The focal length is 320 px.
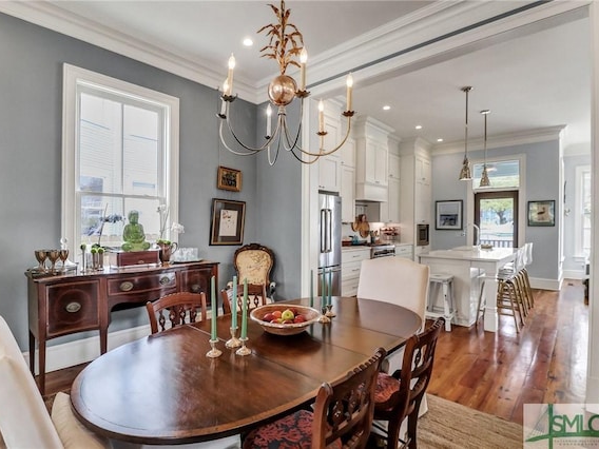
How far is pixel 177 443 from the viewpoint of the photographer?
84cm

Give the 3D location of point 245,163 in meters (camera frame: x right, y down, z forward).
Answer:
(-0.70, -0.78, 4.14)

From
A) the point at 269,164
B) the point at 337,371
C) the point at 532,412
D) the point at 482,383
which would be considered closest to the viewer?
the point at 337,371

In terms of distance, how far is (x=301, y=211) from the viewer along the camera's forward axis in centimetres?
377

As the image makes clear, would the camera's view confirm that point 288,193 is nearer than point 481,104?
Yes

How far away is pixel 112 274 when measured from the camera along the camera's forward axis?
2512 millimetres

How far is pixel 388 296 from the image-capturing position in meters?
2.40

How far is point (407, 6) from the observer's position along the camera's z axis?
2.67 m

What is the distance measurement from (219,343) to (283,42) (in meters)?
1.65

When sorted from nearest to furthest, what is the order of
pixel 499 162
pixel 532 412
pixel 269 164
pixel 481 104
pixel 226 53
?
pixel 532 412 → pixel 226 53 → pixel 269 164 → pixel 481 104 → pixel 499 162

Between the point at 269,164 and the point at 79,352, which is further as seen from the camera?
the point at 269,164

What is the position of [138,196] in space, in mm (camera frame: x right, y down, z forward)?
(-1646, -286, 3260)

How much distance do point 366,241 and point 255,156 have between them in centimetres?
291

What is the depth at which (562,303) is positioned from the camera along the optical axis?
538cm

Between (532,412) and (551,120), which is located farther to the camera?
(551,120)

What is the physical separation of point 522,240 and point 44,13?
8.18 meters

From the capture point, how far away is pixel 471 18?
2588 mm

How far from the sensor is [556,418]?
2.20 m

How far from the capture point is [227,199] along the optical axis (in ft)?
12.9

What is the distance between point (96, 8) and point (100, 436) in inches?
124

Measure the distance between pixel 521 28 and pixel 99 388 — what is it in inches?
133

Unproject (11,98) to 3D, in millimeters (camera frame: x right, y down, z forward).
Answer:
(-2250, -983, 2468)

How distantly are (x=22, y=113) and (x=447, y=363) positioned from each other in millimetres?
4225
